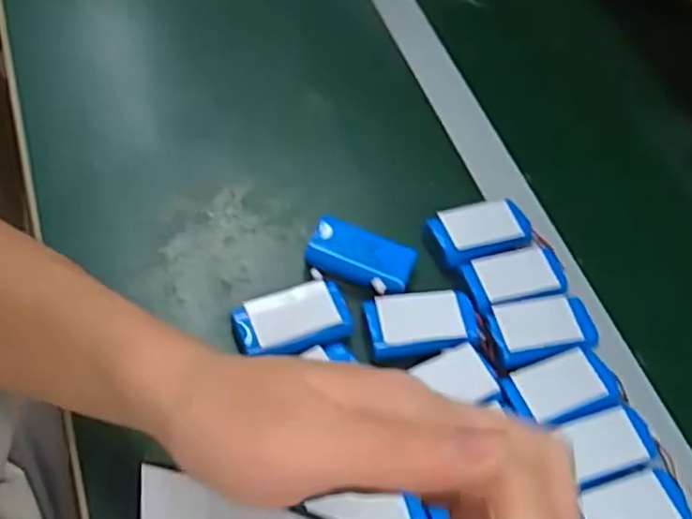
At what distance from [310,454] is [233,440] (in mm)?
25

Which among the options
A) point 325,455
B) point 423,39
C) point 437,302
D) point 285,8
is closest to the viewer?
point 325,455

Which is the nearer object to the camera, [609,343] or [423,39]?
[609,343]

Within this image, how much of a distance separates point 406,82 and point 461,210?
0.178 metres

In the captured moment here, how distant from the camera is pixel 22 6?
27.16 inches

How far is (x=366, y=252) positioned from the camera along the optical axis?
43.3 cm

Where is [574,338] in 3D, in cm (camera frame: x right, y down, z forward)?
(13.8, 4.8, 42.1)

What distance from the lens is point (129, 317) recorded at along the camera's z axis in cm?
27.7

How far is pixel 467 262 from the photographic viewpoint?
443 mm

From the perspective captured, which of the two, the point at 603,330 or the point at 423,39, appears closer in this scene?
the point at 603,330

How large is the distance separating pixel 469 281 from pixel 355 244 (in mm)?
76

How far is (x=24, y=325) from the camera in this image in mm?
296

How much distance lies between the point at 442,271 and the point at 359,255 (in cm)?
5.7

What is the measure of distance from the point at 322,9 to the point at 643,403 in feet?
1.443

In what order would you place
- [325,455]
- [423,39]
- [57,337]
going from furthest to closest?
[423,39]
[57,337]
[325,455]

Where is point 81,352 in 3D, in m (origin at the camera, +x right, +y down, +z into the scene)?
(-0.105, 0.037, 0.275)

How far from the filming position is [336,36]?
64.5cm

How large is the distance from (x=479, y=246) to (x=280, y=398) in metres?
0.266

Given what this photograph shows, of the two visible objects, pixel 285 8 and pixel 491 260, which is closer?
pixel 491 260

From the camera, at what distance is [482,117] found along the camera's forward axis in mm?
544

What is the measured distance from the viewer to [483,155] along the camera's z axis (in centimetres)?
52.8

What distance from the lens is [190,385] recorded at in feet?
0.755

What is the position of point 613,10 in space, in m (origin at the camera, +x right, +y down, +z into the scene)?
(0.270, -0.251, 0.700)
